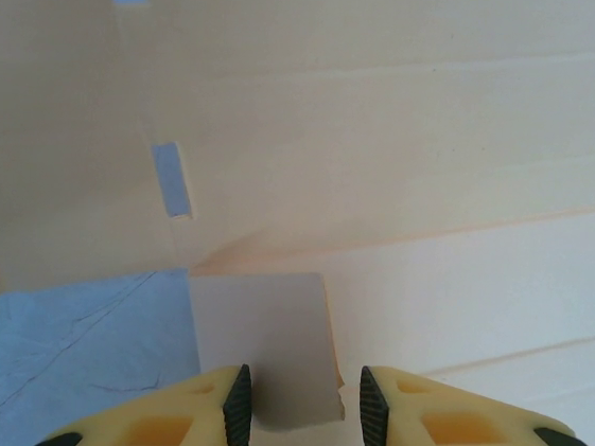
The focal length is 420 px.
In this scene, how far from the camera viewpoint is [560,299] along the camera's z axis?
12.7cm

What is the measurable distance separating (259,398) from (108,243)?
5.8 centimetres

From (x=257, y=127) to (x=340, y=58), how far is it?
3.6 centimetres

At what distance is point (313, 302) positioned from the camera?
3.84 inches

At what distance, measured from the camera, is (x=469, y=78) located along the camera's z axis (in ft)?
0.451

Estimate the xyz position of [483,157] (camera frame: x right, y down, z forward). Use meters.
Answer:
(0.060, -0.021, 0.133)

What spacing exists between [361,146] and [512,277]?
6.2cm

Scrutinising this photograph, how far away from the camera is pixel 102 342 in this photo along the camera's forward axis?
4.28 inches

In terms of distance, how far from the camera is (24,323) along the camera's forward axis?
0.107 metres

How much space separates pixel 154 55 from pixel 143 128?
0.077 feet

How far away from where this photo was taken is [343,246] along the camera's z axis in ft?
0.399

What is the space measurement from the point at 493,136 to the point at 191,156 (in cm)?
9.6

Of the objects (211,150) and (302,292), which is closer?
(302,292)

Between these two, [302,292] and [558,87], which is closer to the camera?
[302,292]

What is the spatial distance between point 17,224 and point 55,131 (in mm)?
27

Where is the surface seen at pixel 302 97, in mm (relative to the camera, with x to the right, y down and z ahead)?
(2, -38, 129)

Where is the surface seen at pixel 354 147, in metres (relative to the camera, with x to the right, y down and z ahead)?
(0.018, -0.023, 0.128)

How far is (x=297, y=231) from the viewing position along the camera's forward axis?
0.396 ft

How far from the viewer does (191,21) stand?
128 mm

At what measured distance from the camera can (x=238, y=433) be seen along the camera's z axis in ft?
0.252
